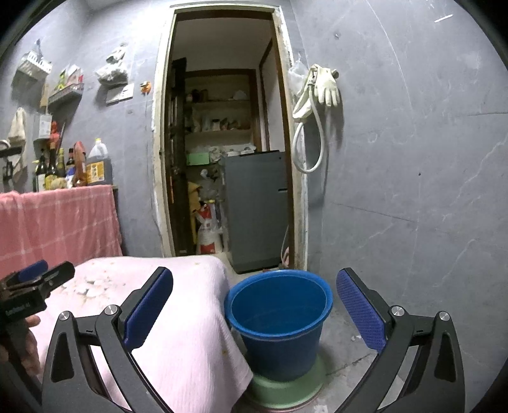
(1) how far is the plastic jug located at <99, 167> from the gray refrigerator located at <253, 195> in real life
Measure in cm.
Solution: 97.5 cm
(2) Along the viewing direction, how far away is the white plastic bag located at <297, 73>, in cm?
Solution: 82.6 cm
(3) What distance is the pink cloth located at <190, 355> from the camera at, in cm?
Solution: 19.9 cm
